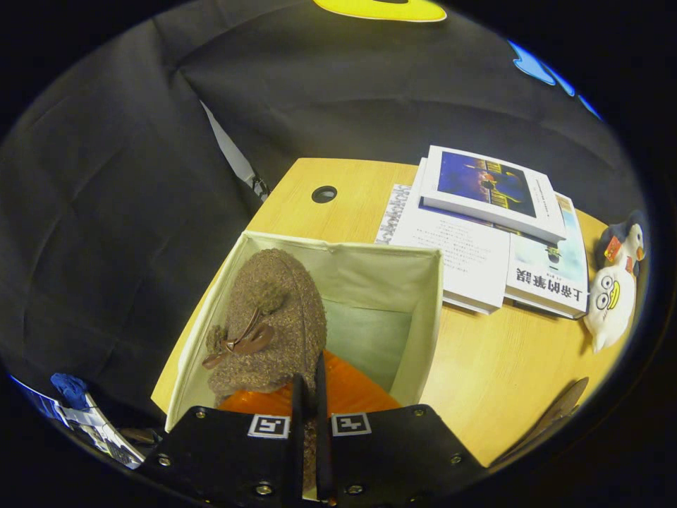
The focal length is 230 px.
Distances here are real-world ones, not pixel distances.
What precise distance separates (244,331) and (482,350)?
30.8 centimetres

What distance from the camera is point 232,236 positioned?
0.797 metres

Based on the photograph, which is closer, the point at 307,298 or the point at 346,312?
the point at 307,298

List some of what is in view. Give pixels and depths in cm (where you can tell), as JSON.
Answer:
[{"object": "leather bow", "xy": [255, 344], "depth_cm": 10.9}, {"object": "open cream fabric storage box", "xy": [417, 310]}]

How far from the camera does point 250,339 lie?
11.1 cm

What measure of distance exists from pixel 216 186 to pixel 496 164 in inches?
30.37

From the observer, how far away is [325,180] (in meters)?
0.532

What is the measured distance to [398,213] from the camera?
0.373 metres

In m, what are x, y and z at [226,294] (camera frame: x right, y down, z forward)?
(-0.103, 0.043, 0.192)

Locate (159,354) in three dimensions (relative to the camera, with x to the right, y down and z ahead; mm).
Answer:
(-659, 432, 595)

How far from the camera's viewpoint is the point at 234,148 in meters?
0.704

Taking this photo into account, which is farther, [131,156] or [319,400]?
[131,156]

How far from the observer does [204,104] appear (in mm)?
490

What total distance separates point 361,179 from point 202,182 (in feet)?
1.622

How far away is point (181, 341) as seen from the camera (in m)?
0.347

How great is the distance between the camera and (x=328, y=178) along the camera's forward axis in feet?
1.756

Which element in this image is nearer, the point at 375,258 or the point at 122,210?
the point at 375,258

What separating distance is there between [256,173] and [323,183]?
1.304ft
